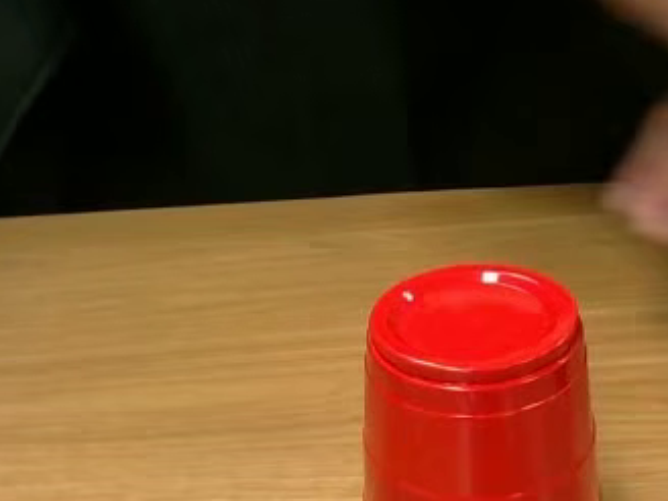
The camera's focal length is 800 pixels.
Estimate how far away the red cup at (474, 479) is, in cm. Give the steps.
Actual size ≈ 6.8 cm
Edge pixels: (365, 495), (593, 463)
Size in pixels = √((593 − 365)² + (495 − 463)²) = 230 px
Distance = focal length × actual size ÷ size in pixels = 800 × 6.8 ÷ 230 = 23.7 cm
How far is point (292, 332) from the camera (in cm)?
45.0
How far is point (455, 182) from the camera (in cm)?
66.5
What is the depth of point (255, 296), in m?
0.489
